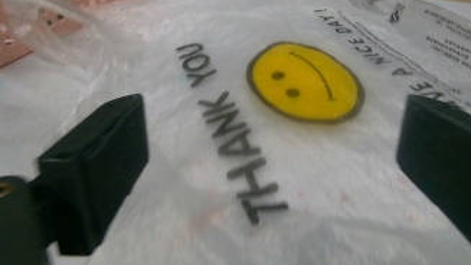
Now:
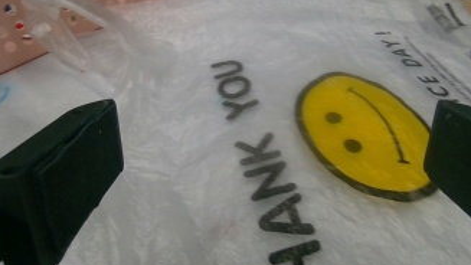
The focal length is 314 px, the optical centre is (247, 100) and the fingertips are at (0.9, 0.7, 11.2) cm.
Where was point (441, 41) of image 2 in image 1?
[367, 11]
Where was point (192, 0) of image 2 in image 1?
out of view
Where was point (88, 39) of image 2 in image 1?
[66, 38]
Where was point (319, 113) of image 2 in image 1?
[266, 73]
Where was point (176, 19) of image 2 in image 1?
[143, 14]
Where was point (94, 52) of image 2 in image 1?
[72, 48]
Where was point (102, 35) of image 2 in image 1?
[79, 33]
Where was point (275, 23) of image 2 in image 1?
[229, 10]
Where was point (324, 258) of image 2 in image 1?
[269, 168]
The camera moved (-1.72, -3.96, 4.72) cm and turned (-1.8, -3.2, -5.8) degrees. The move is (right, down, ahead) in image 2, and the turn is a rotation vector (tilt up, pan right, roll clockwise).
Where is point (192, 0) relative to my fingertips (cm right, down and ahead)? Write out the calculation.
Same point in image 1: out of view, so can't triangulate
Depth by eye ≈ 33.2 cm
Right of the camera = (x − centre x) × depth ÷ focal length = (192 − 247) × 33.2 ÷ 314 = -5.8 cm
Down from the camera = (y − centre y) × depth ÷ focal length = (0 − 100) × 33.2 ÷ 314 = -10.6 cm
From the fingertips = (right, down, depth) − fingertips = (-5.8, -10.6, 33.2) − (0.9, 0.7, 11.2) = (-6.7, -11.3, 22.0) cm
Is that point where the fingertips would close? no
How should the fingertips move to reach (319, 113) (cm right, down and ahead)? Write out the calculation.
Same point in image 1: (266, 73)
Lens distortion: small
Corrected for the turn = (266, 73) rotated by (1.8, 3.2, 5.8) degrees = (287, 66)
Parallax in y = 66 − 113 = -47 px
Pixels from centre = 66 − 100 = -34 px
Depth = (focal length × move down − pixels from centre × move ahead) ÷ parallax = (314 × (-3.96) − (-34) × 4.72) ÷ (-47) = (-1243.44 − (-160.48)) ÷ (-47) = -1082.96 ÷ (-47) = 23.0 cm
Right of the camera = (x − centre x) × depth ÷ focal length = (319 − 247) × 23.0 ÷ 314 = 5.3 cm
Down from the camera = (y − centre y) × depth ÷ focal length = (113 − 100) × 23.0 ÷ 314 = 1.0 cm
From the fingertips = (right, down, depth) − fingertips = (5.3, 1.0, 23.0) − (0.9, 0.7, 11.2) = (4.4, 0.3, 11.8) cm
Is that point where the fingertips would close? no
